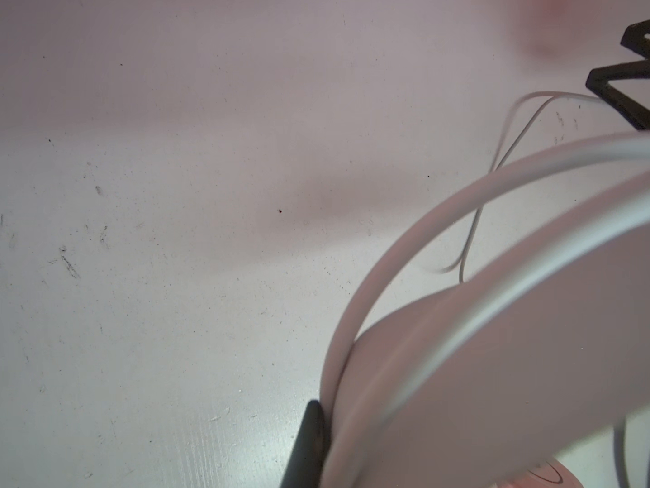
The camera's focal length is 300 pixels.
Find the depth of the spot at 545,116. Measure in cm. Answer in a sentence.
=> In camera coordinates, the spot at 545,116 has a depth of 35.0 cm.
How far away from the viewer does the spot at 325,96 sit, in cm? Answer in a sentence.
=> The distance between the lens and the spot at 325,96 is 26.9 cm.
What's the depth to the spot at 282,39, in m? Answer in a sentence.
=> From the lens, the spot at 282,39 is about 0.258 m away.
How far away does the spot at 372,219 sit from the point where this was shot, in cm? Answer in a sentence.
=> In this image, the depth of the spot at 372,219 is roughly 28.2 cm.
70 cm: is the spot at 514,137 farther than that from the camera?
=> no
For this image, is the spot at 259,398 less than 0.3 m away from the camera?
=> yes
